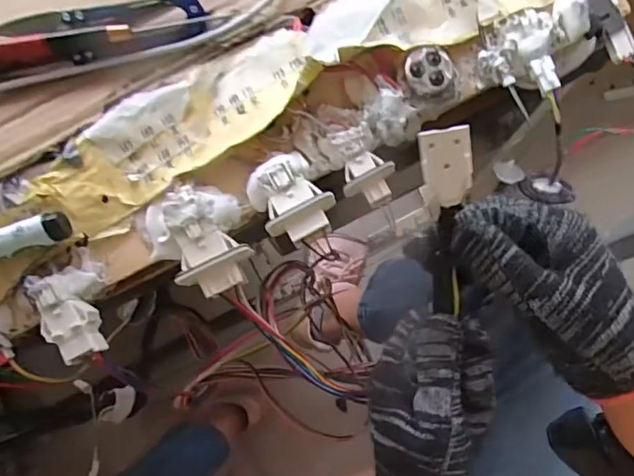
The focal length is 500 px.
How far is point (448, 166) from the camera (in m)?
0.230
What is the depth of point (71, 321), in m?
0.263
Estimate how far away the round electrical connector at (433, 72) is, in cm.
29.0
